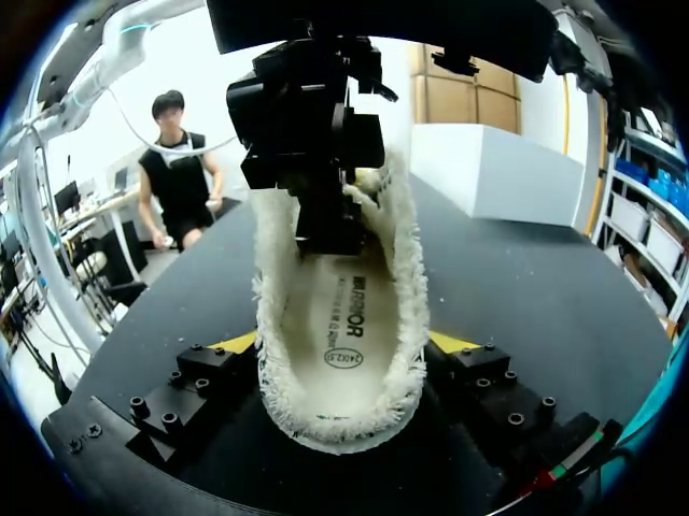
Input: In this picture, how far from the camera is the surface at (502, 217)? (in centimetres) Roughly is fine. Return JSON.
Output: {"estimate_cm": 30}
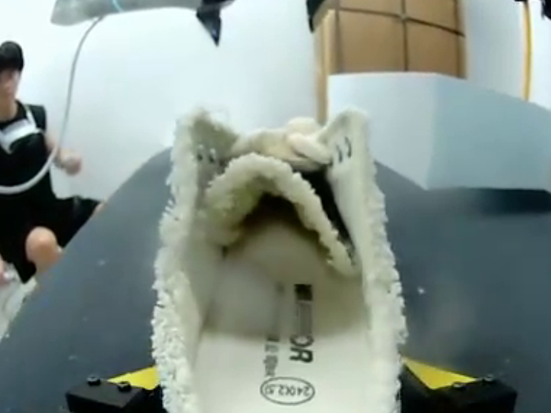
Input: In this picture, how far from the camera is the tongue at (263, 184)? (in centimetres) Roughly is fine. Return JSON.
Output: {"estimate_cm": 13}
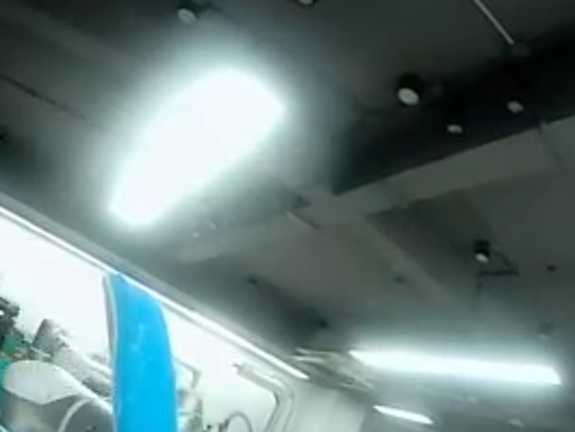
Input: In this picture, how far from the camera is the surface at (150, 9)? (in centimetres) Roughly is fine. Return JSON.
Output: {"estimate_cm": 198}
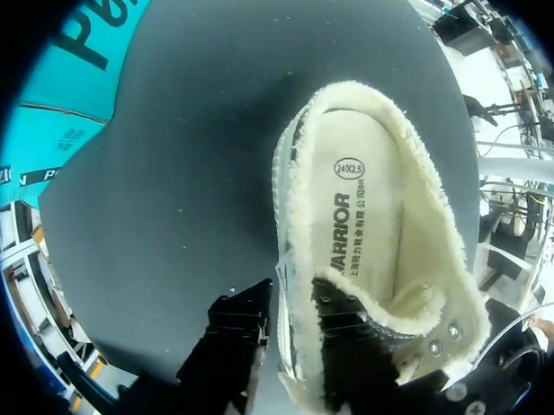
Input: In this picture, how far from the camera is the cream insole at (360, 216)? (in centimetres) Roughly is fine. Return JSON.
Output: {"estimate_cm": 11}
